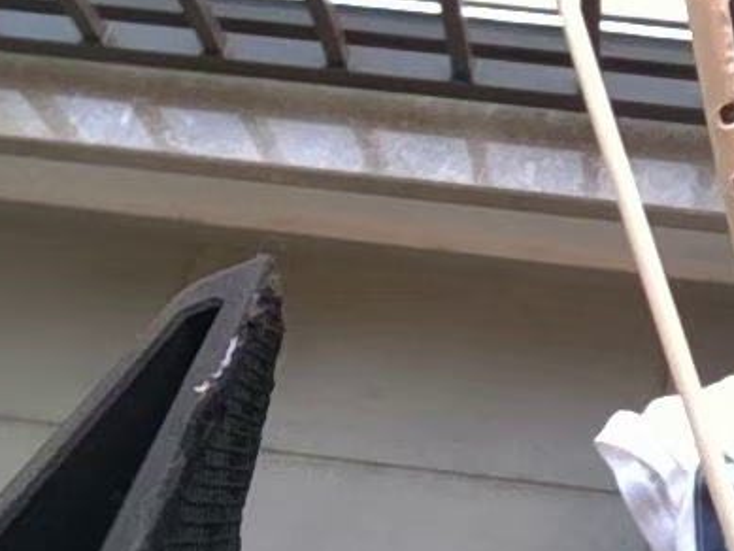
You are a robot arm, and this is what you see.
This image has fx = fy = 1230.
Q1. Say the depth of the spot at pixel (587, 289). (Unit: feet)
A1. 4.7 feet.

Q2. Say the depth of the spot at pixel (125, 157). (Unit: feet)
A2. 4.3 feet.

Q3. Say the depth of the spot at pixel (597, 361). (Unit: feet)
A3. 4.6 feet.

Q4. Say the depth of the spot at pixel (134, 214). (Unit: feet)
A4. 5.1 feet.

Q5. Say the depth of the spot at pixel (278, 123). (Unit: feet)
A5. 4.2 feet.

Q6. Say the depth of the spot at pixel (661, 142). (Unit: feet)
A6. 3.9 feet.

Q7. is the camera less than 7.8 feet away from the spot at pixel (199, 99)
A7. Yes.

